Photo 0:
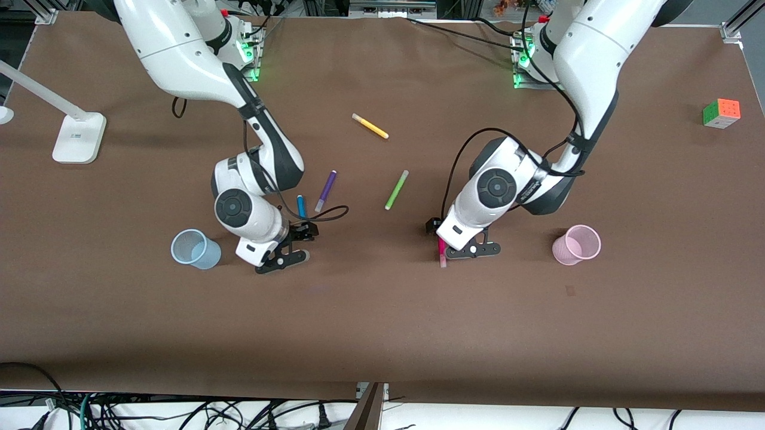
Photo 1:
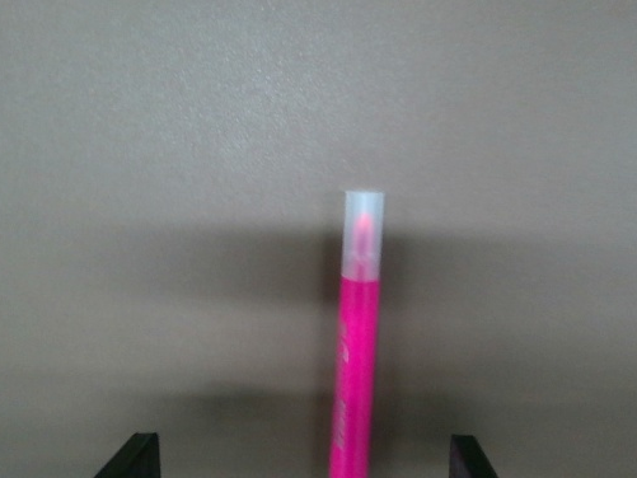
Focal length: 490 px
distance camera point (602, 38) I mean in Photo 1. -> 19.4 cm
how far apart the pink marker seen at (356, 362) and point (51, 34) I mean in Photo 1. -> 17.4 cm
